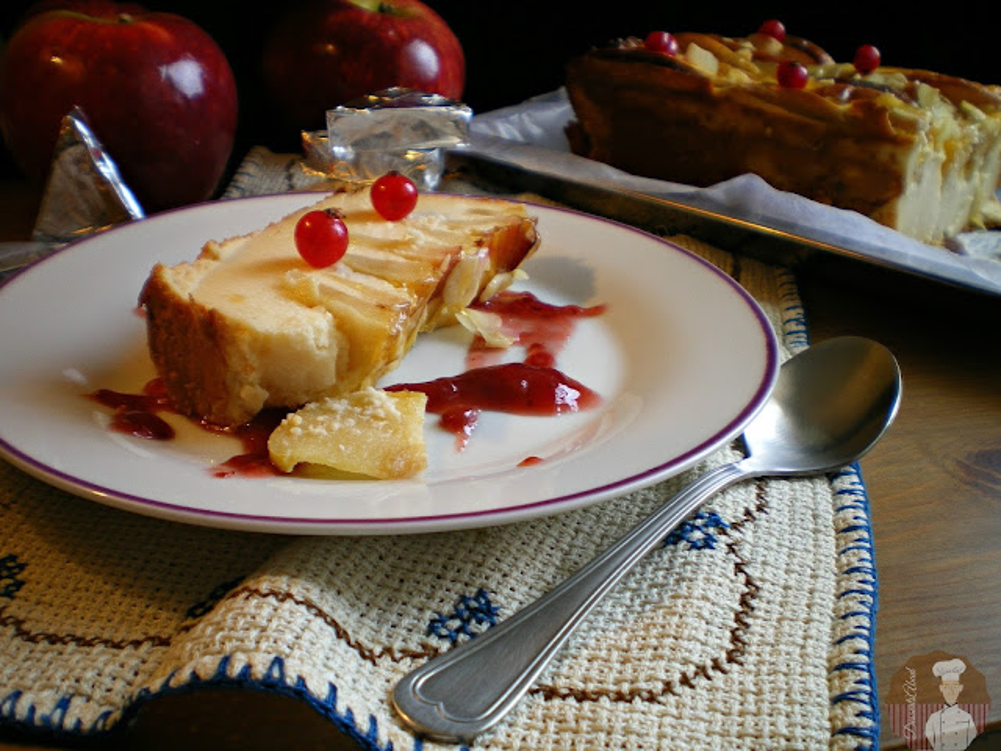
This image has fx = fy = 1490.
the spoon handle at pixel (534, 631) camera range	0.362 m
